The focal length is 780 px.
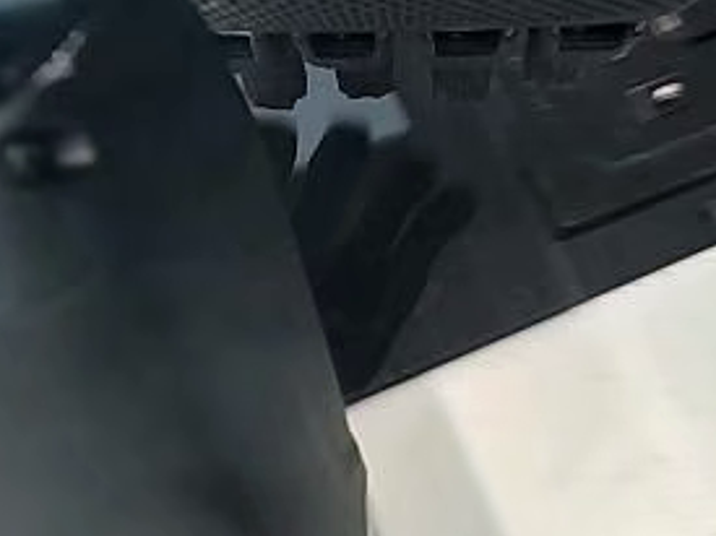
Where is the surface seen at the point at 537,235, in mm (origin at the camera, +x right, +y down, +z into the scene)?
(50, -9, 219)

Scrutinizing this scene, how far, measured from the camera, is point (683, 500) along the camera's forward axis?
203 millimetres

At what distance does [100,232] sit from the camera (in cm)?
5.3

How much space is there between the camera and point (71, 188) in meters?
0.052

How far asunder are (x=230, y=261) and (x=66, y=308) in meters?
0.013

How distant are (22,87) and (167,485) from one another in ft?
0.094

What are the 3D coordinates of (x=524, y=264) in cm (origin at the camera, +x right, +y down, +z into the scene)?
(4.6, -0.1, 21.5)

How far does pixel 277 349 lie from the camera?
0.214ft

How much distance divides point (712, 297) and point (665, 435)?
0.145 ft

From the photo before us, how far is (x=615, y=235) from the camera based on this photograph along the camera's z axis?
8.77 inches

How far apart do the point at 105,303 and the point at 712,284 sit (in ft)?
0.681

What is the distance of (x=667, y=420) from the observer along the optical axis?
0.685 ft

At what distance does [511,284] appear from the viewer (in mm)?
213

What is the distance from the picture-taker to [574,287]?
216 mm

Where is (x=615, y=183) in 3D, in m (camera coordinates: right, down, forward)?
(0.075, -0.025, 0.227)

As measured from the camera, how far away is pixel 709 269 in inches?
8.86
